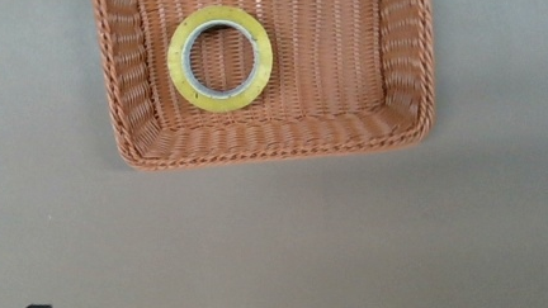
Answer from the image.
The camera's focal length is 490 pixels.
**Question:** Judging by the image, how wide do you think the tape is, in centimetres?
**Answer:** ~11.2cm

**Question:** how far away is the tape from the camera in this shot
(Unit: centimetres)
**Answer:** ~52.7cm

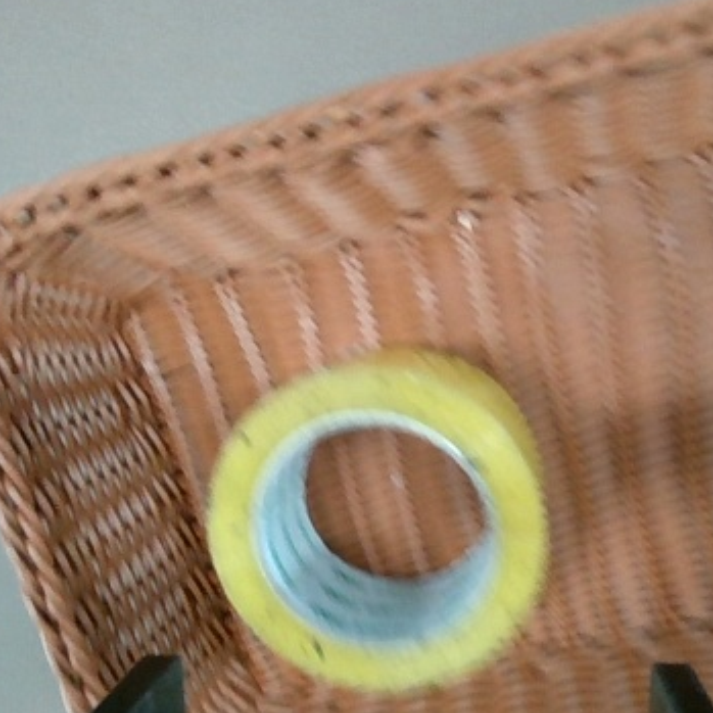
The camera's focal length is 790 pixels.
**Question:** how far away is the tape from the camera in this shot
(Unit: centimetres)
**Answer:** ~26.8cm

